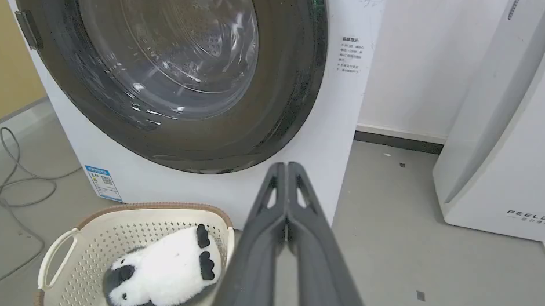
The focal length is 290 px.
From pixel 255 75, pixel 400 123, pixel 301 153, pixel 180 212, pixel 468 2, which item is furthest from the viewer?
pixel 400 123

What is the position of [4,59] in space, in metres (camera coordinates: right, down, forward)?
(-0.917, -0.319, 0.964)

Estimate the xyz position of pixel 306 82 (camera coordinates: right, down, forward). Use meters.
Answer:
(0.045, -0.095, 0.375)

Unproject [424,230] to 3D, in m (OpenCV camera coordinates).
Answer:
(0.402, 0.204, 0.734)

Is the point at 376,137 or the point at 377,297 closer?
the point at 377,297

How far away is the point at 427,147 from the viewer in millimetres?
977

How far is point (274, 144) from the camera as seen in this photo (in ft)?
1.467

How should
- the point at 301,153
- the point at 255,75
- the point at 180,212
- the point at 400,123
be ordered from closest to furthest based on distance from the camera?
the point at 255,75, the point at 301,153, the point at 180,212, the point at 400,123

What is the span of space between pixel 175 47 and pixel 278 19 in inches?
9.07

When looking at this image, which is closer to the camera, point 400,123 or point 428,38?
point 428,38

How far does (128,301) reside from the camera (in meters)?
0.509

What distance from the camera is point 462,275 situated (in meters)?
0.632

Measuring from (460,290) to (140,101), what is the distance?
77.3 centimetres

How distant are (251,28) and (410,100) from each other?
673 mm

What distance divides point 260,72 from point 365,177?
614 mm

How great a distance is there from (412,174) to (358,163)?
0.577ft

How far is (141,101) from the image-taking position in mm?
530

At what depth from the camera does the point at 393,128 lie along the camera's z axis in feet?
3.203

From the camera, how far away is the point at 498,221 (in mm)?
677

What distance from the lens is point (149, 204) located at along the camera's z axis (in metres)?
0.583

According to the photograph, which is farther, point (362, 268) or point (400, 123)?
point (400, 123)

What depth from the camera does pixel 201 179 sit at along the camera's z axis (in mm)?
606

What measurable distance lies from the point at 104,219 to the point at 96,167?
17.0cm
